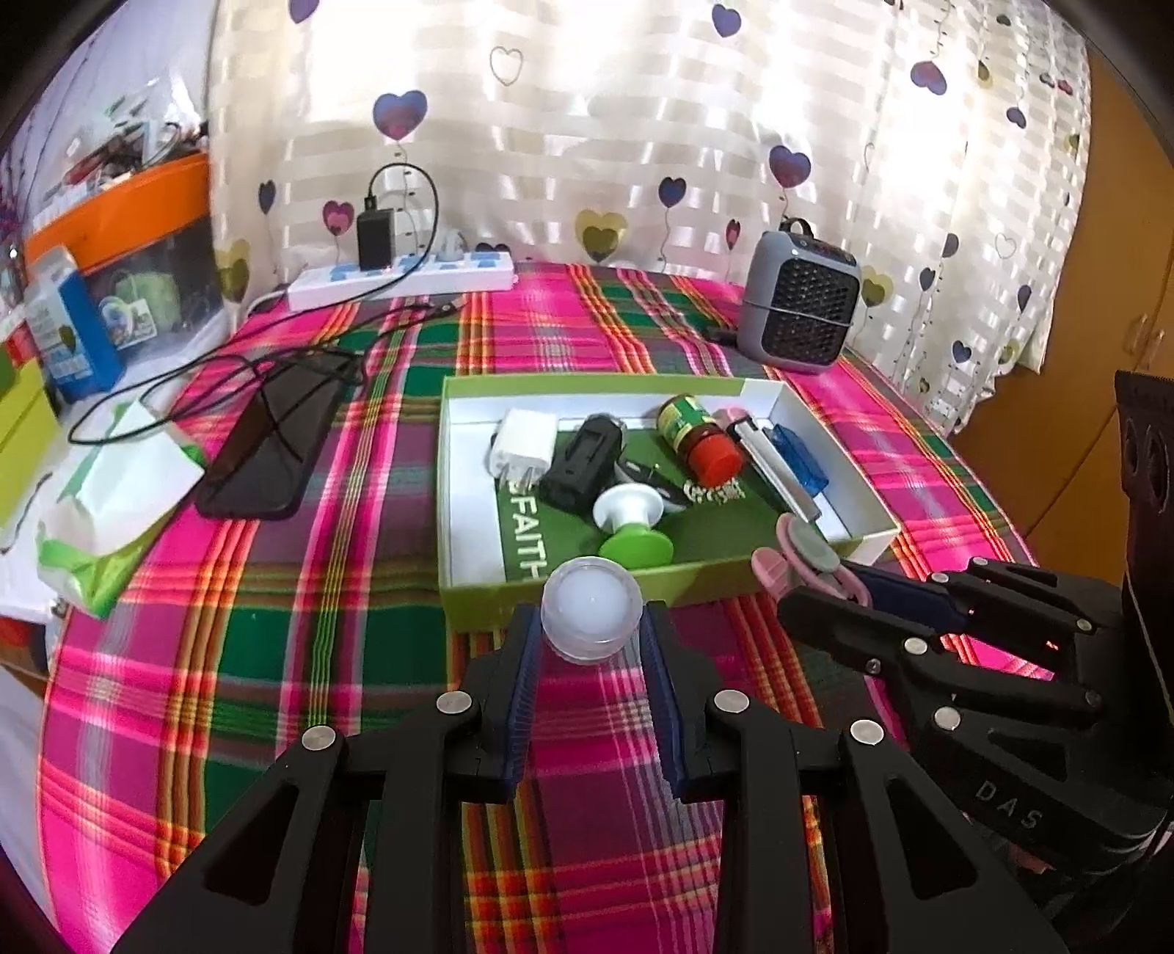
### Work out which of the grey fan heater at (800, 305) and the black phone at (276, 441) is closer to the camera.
Should be the black phone.

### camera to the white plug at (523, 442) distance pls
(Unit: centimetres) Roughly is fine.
Estimated at 24 cm.

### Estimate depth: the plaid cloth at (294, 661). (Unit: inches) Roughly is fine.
It's about 6 in away.

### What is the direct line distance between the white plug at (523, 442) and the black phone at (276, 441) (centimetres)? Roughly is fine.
approx 16 cm

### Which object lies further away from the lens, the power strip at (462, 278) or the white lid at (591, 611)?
My answer is the power strip.

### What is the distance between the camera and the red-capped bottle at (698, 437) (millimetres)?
Roughly 250 mm from the viewpoint.

